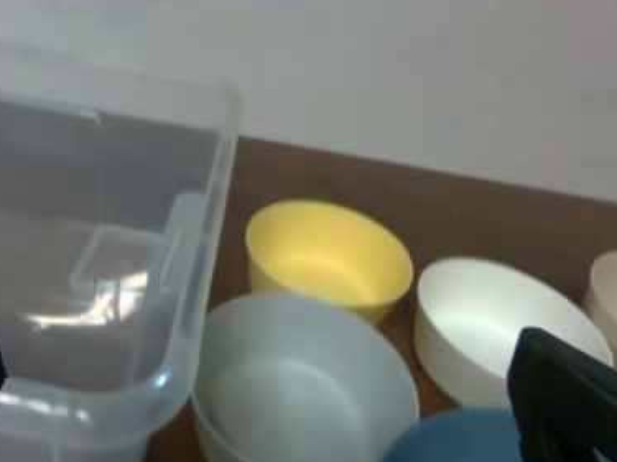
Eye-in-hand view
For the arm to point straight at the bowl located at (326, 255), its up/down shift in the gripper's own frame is 17 centimetres down.
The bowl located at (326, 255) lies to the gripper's right.
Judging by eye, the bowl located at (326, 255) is 42 centimetres from the camera.
